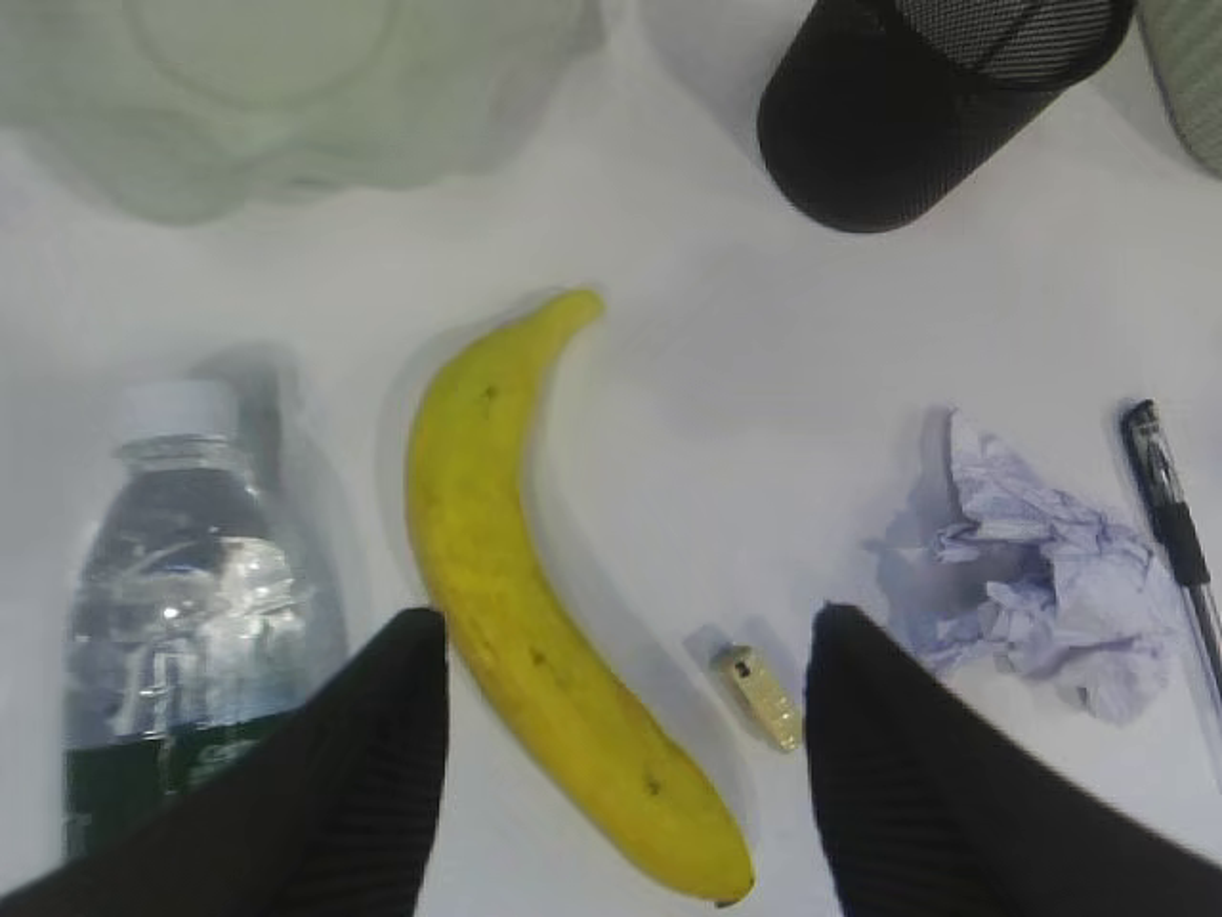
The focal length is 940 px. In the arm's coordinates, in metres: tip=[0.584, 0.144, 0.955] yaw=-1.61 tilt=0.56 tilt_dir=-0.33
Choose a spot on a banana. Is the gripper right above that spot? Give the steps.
Banana: at (541, 673)
Spot straight below the gripper: (529, 626)
Error right in the picture ≈ 0.003 m
Error up in the picture ≈ -0.012 m
Picture right, in the arm's axes = (cos(yaw), sin(yaw)) = (cos(-1.61), sin(-1.61)) = (-0.039, -0.999)
Picture up, in the arm's axes = (-sin(yaw), cos(yaw)) = (0.999, -0.039)
Move = error right · picture right + error up · picture up = 0.003 · (-0.039, -0.999) + (-0.012) · (0.999, -0.039) = (-0.012, -0.003) m
Target = tip + move = (0.584, 0.144) + (-0.012, -0.003) = (0.572, 0.141) m
Distance to move = √((-0.012)² + (-0.003)²) = 0.012 m
Lined up (within 0.02 m)? 0.012 < 0.02, so yes
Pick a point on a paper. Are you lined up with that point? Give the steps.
Paper: at (1083, 619)
Spot straight below the gripper: (529, 626)
Error right in the picture ≈ 0.168 m
Error up in the picture ≈ 0.003 m
Picture right, in the arm's axes = (cos(yaw), sin(yaw)) = (cos(-1.61), sin(-1.61)) = (-0.039, -0.999)
Picture up, in the arm's axes = (-sin(yaw), cos(yaw)) = (0.999, -0.039)
Move = error right · picture right + error up · picture up = 0.168 · (-0.039, -0.999) + 0.003 · (0.999, -0.039) = (-0.004, -0.168) m
Target = tip + move = (0.584, 0.144) + (-0.004, -0.168) = (0.580, -0.024) m
Distance to move = √((-0.004)² + (-0.168)²) = 0.168 m
Lined up (within 0.02 m)? 0.168 ≥ 0.02, so no
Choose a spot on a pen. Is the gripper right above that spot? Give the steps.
Pen: at (1142, 434)
Spot straight below the gripper: (529, 626)
Error right in the picture ≈ 0.224 m
Error up in the picture ≈ 0.067 m
Picture right, in the arm's axes = (cos(yaw), sin(yaw)) = (cos(-1.61), sin(-1.61)) = (-0.039, -0.999)
Picture up, in the arm's axes = (-sin(yaw), cos(yaw)) = (0.999, -0.039)
Move = error right · picture right + error up · picture up = 0.224 · (-0.039, -0.999) + 0.067 · (0.999, -0.039) = (0.058, -0.226) m
Target = tip + move = (0.584, 0.144) + (0.058, -0.226) = (0.642, -0.082) m
Distance to move = √(0.058² + (-0.226)²) = 0.233 m
Lined up (within 0.02 m)? 0.233 ≥ 0.02, so no
